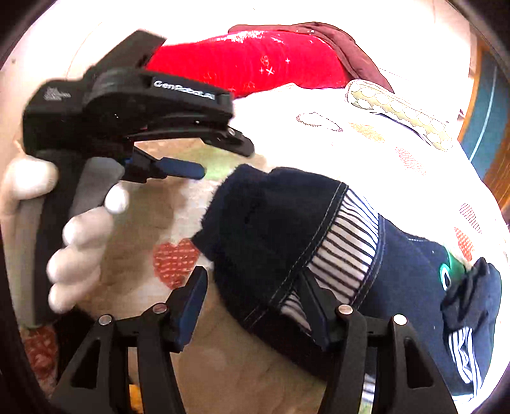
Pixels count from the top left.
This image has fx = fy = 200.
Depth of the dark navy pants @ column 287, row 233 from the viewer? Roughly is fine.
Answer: ~12 cm
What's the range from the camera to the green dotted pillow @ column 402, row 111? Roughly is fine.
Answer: ~40 cm
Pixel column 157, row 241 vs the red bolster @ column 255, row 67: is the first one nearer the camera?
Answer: yes
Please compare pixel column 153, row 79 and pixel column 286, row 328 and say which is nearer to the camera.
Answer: pixel column 153, row 79
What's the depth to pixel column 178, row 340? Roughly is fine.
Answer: ~6 cm
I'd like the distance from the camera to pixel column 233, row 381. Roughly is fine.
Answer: ~9 cm
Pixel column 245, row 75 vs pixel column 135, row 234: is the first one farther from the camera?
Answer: yes
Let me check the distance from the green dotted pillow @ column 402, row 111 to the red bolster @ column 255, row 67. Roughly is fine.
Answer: ~45 cm
